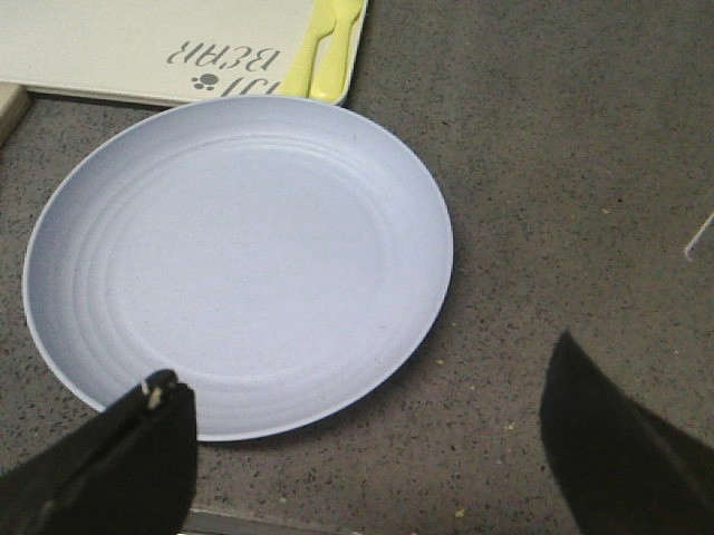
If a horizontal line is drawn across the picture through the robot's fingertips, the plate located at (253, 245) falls above it.
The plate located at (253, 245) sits 13 inches from the camera.
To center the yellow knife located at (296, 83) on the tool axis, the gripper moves 2 inches left and 2 inches up.
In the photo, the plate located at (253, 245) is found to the left of the gripper.
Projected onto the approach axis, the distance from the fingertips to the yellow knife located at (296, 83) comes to 13 inches.
